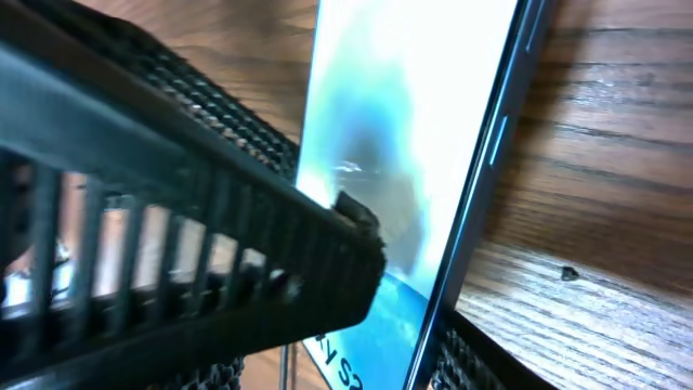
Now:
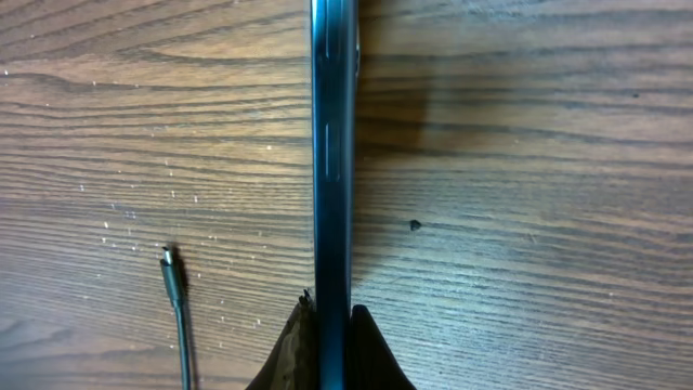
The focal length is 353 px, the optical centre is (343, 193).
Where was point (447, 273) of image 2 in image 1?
[608, 351]
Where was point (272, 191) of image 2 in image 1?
hidden
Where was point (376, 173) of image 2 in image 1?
[523, 194]
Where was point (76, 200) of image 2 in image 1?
hidden
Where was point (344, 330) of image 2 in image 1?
on the gripper
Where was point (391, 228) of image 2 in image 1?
[531, 268]
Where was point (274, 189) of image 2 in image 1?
hidden
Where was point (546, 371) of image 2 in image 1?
out of view
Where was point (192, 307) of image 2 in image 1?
hidden
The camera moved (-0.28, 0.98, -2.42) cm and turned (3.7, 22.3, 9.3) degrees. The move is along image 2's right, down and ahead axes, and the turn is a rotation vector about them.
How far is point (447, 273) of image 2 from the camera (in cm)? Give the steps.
Match in image 1: (608, 351)
Lens distortion: small
With the camera's turn undone = (608, 351) rotated by (-3.7, -22.3, -9.3) degrees = (458, 319)
Shift in y = 319 - 273 = 46 px
Pixels from centre = 319 - 193 = 126 px
Depth = (focal length · move down - pixels from centre · move ahead) / shift = (353 · 0.98 - 126 · (-2.42)) / 46 = (345.94 - (-304.92)) / 46 = 650.86 / 46 = 14.1 cm
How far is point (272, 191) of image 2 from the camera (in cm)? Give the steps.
Match in image 1: hidden, so can't triangulate
Depth ≈ 15.3 cm
